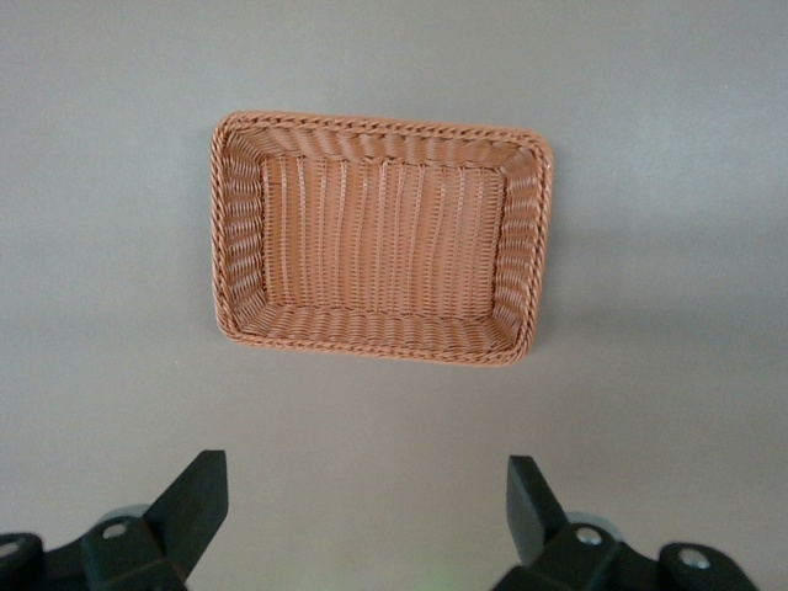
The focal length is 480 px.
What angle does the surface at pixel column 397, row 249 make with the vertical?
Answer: 90°
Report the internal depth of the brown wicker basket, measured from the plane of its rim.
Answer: 6 centimeters
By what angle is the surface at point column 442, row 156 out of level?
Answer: 63°
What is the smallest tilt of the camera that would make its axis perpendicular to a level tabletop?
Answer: 12°
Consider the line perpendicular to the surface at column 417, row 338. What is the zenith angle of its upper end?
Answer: 69°
